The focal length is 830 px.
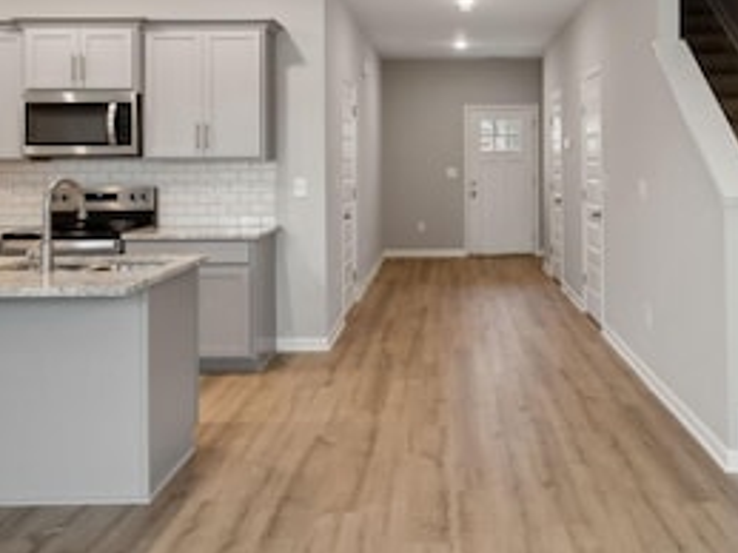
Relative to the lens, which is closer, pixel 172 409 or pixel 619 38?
pixel 172 409

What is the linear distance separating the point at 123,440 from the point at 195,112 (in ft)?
8.78

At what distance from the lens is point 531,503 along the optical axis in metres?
3.37

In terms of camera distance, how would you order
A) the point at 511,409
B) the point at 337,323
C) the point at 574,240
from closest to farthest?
1. the point at 511,409
2. the point at 337,323
3. the point at 574,240

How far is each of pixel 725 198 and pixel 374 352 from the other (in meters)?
3.03

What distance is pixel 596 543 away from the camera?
3.01m

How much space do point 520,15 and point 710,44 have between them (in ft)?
6.12

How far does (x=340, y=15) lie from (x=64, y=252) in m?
3.07

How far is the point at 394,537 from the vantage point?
10.3 feet

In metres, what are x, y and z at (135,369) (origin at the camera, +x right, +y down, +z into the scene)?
(-0.90, 0.34, 3.45)

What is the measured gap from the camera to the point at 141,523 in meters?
3.35

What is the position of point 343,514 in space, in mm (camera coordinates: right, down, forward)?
(-78, 884, 3346)

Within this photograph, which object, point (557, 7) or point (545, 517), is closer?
point (545, 517)

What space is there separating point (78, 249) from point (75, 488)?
146cm

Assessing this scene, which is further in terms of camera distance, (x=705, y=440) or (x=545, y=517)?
(x=705, y=440)

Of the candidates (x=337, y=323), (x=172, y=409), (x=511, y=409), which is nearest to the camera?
(x=172, y=409)

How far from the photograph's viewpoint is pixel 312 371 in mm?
5482

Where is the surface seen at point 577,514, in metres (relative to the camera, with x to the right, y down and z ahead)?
(0.80, 0.89, 3.24)

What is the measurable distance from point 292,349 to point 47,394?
8.57ft

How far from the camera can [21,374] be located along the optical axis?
349 cm

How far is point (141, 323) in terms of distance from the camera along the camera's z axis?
11.2 ft

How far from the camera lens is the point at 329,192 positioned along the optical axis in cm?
601

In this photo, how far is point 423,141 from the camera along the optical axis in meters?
10.8
